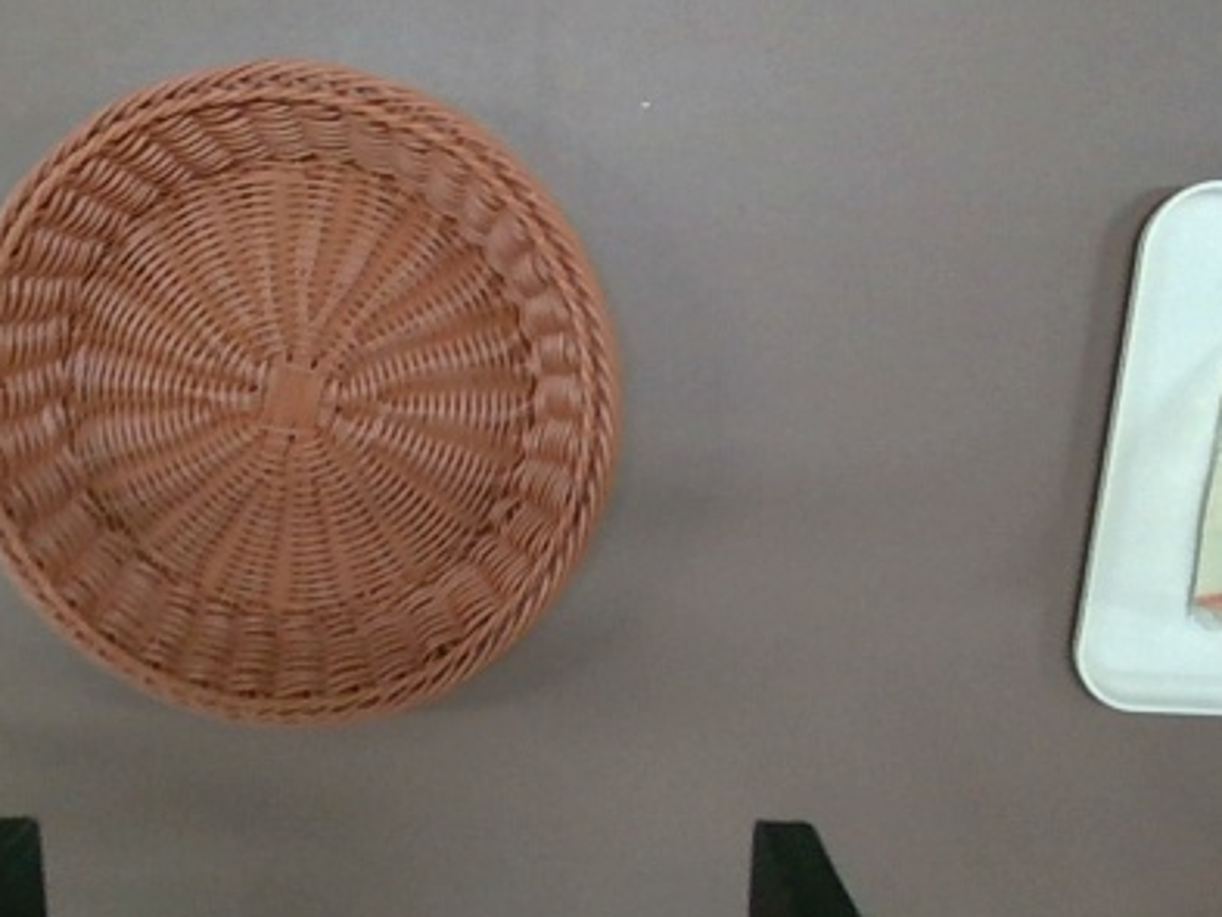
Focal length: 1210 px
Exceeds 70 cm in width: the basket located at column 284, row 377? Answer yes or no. No.
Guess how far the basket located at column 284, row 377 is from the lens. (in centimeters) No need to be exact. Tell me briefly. Looking through the camera, the basket located at column 284, row 377 is about 57 cm away.
